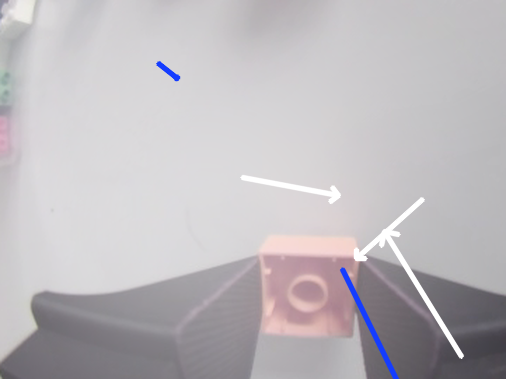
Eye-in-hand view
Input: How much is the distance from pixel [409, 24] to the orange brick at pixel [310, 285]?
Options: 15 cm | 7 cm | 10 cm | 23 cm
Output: 10 cm
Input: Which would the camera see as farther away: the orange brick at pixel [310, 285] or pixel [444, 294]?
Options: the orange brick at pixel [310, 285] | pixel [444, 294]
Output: the orange brick at pixel [310, 285]
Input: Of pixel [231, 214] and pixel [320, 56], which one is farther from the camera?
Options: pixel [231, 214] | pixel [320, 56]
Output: pixel [231, 214]
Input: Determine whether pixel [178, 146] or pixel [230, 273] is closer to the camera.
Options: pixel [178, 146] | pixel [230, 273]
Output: pixel [230, 273]
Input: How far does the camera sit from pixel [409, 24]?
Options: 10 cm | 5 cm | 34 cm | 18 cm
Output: 10 cm
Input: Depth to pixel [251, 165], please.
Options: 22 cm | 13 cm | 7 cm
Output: 13 cm
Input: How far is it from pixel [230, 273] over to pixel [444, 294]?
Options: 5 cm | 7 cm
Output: 5 cm
